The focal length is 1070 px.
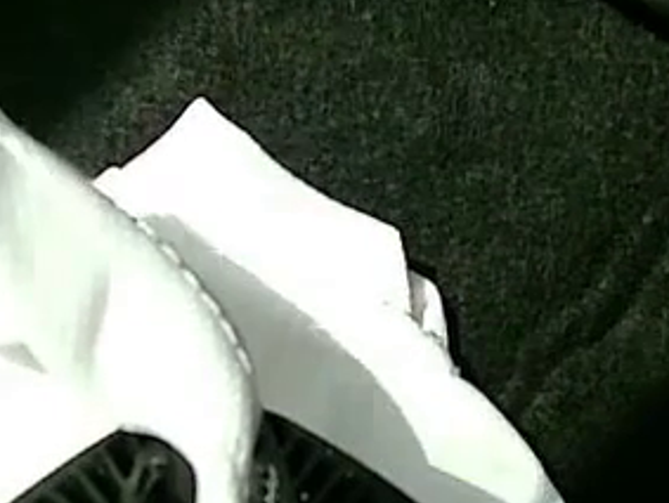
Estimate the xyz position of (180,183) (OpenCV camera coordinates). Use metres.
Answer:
(-0.026, -0.012, 0.183)

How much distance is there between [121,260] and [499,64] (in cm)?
8.0

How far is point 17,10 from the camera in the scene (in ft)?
0.61

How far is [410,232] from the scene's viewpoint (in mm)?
181

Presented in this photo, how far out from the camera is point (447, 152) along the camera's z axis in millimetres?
182

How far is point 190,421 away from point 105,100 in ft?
0.25

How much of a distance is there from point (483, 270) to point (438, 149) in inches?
0.86

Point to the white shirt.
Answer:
[31, 253]

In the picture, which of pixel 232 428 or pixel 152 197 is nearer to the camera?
pixel 232 428

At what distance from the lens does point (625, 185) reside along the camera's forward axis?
18.0 centimetres

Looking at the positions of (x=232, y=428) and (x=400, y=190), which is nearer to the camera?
(x=232, y=428)

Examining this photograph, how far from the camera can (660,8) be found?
0.575 ft

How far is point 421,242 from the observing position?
0.594 feet

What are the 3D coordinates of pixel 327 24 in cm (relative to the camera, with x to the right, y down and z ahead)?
(-0.1, -3.9, 18.5)

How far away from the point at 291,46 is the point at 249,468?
8.4 cm

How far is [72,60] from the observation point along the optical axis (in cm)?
18.6

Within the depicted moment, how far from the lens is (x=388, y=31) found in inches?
7.26
